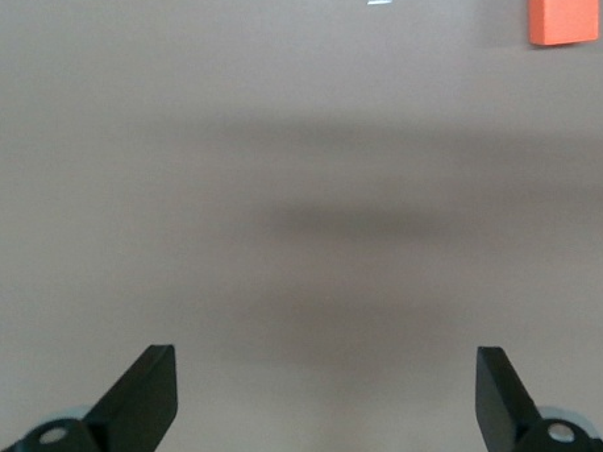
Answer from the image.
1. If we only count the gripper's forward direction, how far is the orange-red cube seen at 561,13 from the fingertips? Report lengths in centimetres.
31.6
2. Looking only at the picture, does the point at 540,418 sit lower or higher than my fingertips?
lower
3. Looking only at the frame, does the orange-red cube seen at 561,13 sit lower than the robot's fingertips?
no
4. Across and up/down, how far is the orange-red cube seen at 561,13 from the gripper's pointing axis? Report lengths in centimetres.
19.4 to the right, then 17.3 up
